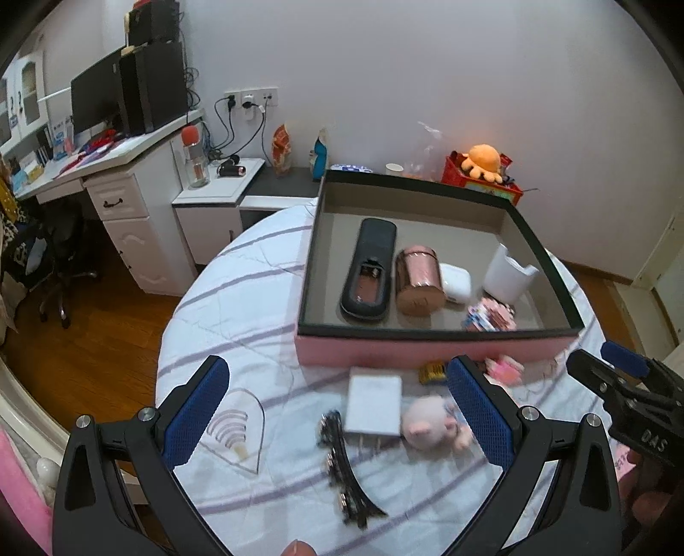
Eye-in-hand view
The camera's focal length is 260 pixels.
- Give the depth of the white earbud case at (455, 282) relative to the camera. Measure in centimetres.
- ~25.0 centimetres
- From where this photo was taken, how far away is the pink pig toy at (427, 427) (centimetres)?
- ~14.6 centimetres
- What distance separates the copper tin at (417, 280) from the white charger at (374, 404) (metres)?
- ~0.109 metres
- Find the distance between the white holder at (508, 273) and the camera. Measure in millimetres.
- ~234 millimetres
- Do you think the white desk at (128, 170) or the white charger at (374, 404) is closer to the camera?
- The white charger
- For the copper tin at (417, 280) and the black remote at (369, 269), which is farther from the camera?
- The black remote
